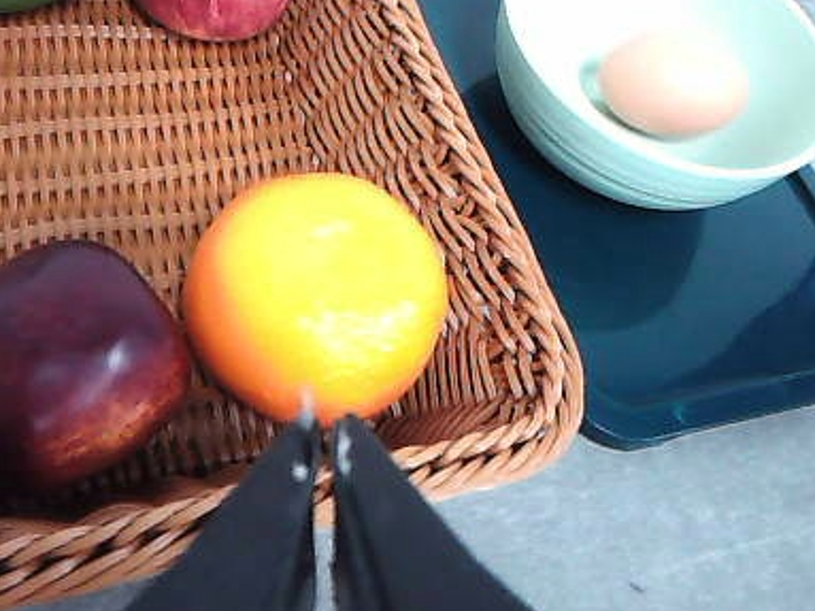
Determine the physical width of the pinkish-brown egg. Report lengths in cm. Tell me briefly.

It's about 6 centimeters across.

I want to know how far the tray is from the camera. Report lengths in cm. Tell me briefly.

It's 38 centimeters away.

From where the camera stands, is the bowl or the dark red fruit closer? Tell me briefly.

Should be the dark red fruit.

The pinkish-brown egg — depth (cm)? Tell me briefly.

Close to 42 centimeters.

